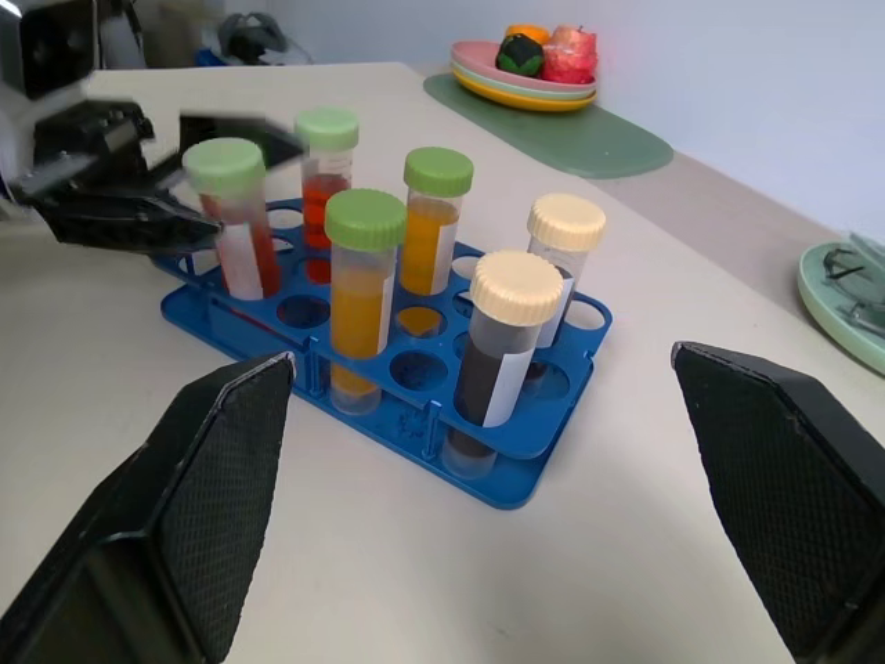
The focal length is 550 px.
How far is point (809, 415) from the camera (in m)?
0.069
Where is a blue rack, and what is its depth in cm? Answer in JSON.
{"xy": [416, 370], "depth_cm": 27.4}
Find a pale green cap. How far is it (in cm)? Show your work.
Position in the image: (223, 166)
Edges: (184, 168), (264, 168)
Size in pixels = 264 − 184 = 80 px
Physical size ≈ 3.4 cm
Distance from the camera = focal length × physical size / size in pixels = 550 × 3.4 / 80 = 23.4 cm
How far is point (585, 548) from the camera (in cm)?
25.3
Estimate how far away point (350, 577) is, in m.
0.227
